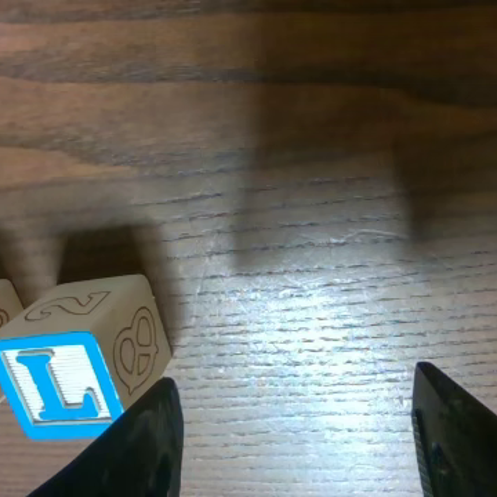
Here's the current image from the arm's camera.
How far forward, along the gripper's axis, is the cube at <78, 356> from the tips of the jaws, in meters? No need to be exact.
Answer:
0.01 metres
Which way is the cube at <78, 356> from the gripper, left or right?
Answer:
left
